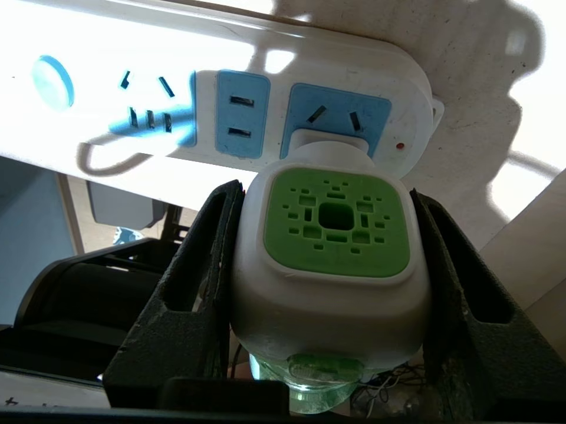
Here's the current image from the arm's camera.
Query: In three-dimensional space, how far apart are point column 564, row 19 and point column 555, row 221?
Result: 125.7 centimeters
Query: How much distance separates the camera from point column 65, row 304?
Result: 42.7 centimeters
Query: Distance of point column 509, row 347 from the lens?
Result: 6.9 centimeters
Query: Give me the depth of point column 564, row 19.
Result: 13.7 centimeters
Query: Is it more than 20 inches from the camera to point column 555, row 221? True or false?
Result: True
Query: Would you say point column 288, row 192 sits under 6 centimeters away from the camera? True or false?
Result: False
